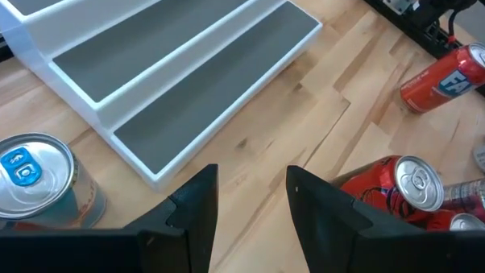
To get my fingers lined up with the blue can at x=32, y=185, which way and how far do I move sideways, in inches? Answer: left 4.9in
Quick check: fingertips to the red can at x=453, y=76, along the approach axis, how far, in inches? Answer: 11.7in
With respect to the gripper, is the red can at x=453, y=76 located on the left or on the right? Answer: right
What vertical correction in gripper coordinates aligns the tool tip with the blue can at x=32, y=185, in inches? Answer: down 1.1in
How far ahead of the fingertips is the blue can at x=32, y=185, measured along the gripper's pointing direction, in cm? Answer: 3.4cm
